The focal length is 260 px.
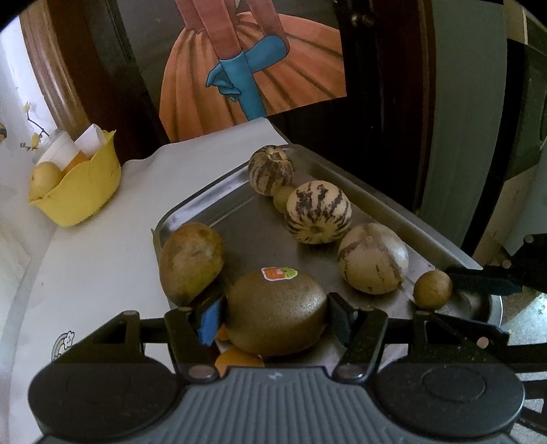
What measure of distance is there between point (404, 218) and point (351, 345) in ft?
0.490

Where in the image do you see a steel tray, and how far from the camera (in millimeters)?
(191,208), 289 millimeters

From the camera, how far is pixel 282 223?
241 millimetres

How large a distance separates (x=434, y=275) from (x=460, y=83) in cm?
59.7

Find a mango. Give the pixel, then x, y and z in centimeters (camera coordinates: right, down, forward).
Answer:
(191, 263), at (-6.2, 1.9, 18.1)

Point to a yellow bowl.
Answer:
[79,188]

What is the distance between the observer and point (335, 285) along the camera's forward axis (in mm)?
186

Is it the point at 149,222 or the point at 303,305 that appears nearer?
the point at 303,305

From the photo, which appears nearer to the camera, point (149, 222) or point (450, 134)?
point (149, 222)

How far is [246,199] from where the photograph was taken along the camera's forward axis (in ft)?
0.918

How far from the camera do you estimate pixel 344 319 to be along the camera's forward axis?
11.3 centimetres

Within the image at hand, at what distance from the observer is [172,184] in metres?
0.361

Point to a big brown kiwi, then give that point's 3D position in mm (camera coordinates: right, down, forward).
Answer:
[277, 301], at (1, 33, 130)

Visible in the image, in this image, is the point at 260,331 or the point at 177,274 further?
the point at 177,274

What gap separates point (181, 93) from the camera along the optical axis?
59.4cm

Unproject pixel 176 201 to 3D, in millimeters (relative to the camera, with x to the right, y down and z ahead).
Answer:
(-135, -49, 325)

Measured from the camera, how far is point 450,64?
403mm

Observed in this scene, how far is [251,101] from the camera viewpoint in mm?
676

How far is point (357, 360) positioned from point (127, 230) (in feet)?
1.097

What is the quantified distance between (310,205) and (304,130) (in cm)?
70.3

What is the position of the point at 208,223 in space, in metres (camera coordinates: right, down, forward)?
(-0.074, -0.016, 0.271)
